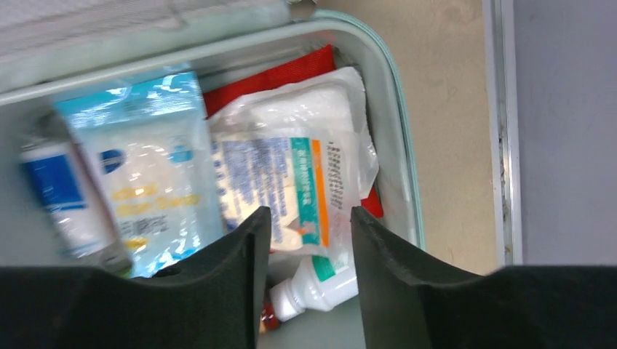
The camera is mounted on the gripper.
how far sideways is the medicine kit located at (209, 41) from the tool tip Answer: 5.1 centimetres left.
gripper pushed 3 centimetres where it points... still short of the medicine kit located at (209, 41)? (Y/N) Answer: Y.
